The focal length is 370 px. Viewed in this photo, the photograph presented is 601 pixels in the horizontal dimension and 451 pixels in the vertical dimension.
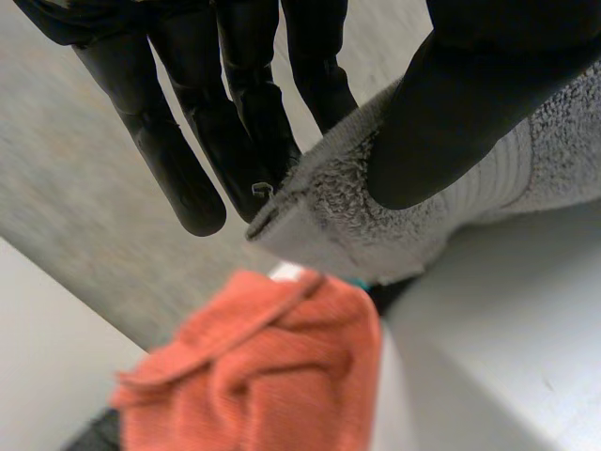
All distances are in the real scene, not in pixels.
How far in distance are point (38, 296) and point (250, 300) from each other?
0.441 metres

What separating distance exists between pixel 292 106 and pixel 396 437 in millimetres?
554

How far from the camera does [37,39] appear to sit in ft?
1.842

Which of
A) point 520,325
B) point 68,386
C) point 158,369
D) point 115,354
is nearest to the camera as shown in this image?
point 520,325

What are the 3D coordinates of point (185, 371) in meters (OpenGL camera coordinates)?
(-0.102, -0.126, -0.324)

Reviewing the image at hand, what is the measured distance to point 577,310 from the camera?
25.9 cm

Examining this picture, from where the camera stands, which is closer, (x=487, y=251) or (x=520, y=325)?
(x=520, y=325)

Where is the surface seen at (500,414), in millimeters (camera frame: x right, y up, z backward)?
(131, -123, -242)

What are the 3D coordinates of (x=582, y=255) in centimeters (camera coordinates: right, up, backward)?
(22.2, -2.1, -28.8)

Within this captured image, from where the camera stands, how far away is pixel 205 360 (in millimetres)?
323

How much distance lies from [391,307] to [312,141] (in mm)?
400

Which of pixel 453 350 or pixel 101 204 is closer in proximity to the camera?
pixel 453 350

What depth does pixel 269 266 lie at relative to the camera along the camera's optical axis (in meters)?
0.727

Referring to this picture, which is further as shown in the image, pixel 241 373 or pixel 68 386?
pixel 68 386

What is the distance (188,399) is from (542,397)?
0.854 ft

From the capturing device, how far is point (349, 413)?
1.017ft

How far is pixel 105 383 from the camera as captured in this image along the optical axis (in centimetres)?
57.2

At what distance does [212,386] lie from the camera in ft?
0.977

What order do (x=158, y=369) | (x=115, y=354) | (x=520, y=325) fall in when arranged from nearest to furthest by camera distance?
(x=520, y=325), (x=158, y=369), (x=115, y=354)

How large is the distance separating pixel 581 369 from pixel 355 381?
0.573 ft

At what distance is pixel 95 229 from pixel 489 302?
2.027ft

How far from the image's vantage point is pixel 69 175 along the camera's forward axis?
2.009 feet

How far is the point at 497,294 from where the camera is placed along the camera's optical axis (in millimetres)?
314
